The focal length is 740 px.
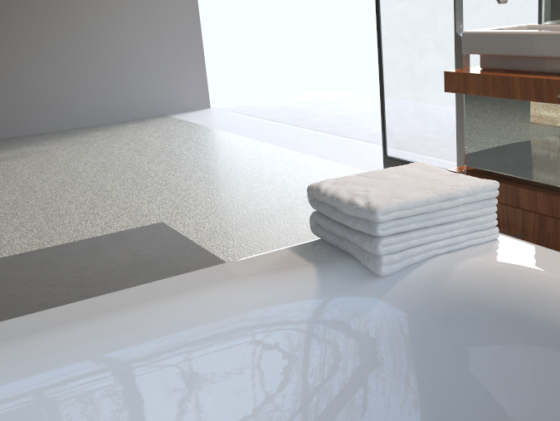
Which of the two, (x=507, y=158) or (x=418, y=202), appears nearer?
(x=418, y=202)

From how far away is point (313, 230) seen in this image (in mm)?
1660

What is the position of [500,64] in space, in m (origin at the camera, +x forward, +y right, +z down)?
(2.76, 0.84, -0.56)

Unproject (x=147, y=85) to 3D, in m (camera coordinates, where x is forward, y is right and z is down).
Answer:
(7.32, -1.29, -1.22)

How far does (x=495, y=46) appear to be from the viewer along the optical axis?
2.70m

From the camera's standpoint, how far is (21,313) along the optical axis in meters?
2.75

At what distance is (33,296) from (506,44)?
202 cm

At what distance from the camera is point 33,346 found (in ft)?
4.16

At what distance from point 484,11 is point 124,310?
5.00 m

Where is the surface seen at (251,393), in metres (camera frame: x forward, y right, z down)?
(1.39, -0.05, 0.34)

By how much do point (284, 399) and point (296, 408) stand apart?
30 mm

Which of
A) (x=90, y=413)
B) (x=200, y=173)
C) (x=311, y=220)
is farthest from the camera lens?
(x=200, y=173)

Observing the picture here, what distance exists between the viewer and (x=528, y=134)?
2.62 meters

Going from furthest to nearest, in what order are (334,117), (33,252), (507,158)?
(334,117) > (33,252) > (507,158)

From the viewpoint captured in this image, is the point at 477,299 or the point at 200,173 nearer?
the point at 477,299

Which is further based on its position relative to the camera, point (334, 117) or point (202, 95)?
point (202, 95)

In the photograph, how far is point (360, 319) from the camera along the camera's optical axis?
1447mm

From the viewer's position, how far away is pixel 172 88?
7.45 metres

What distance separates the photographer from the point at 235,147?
5.50 meters

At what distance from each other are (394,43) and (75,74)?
9.71 ft

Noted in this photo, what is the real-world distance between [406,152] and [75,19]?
433cm

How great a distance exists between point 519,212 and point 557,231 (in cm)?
18

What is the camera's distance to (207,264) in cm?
307
